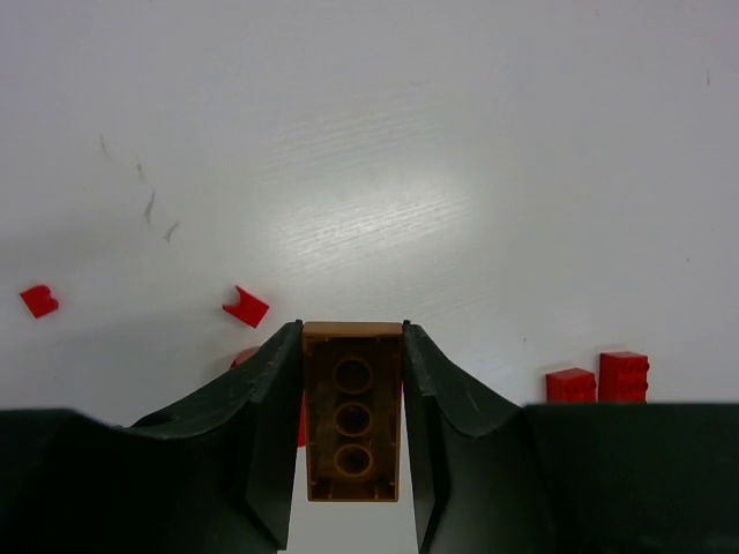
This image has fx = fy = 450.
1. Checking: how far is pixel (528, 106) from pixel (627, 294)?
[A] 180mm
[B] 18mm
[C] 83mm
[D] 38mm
[A]
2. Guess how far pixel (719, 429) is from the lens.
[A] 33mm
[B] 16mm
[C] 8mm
[A]
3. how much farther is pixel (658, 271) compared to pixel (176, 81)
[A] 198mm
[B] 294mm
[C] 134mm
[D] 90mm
[C]
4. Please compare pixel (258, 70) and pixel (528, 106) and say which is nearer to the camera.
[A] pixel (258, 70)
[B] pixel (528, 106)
[A]
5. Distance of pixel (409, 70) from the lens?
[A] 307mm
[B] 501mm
[A]
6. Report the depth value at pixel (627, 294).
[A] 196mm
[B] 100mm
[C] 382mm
[C]
